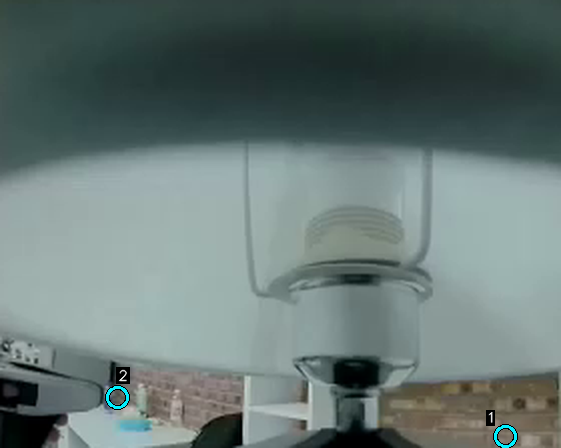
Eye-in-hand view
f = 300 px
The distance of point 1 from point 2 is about 277 centimeters.
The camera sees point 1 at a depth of 59 centimeters.
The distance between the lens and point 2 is 224 centimeters.
